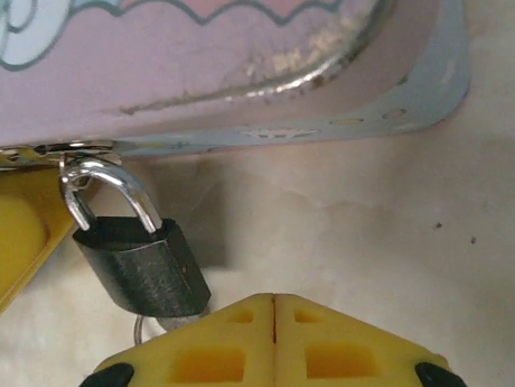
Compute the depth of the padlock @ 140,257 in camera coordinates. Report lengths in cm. Around 11.0 cm
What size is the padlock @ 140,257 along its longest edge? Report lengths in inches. Around 1.9 in
